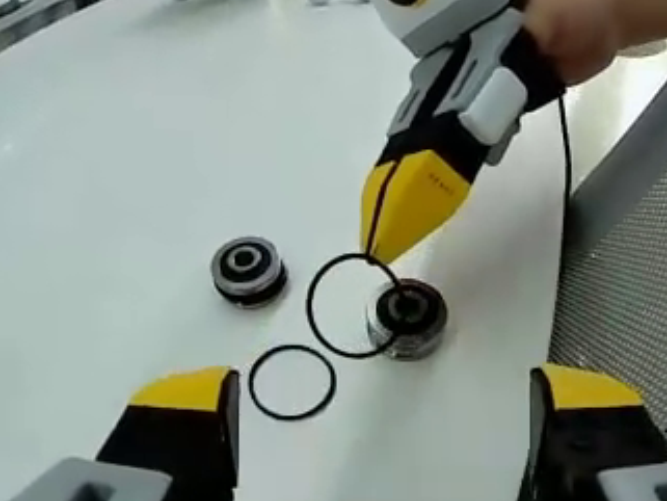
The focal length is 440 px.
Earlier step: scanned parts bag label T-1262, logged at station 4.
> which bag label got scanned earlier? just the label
T-1262
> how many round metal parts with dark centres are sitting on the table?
Two metal parts
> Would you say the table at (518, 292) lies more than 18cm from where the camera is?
yes
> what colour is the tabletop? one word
White
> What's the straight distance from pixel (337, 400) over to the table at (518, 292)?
12.0cm
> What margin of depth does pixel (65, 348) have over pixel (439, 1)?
5.1cm
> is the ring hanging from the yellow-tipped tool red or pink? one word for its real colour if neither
Black
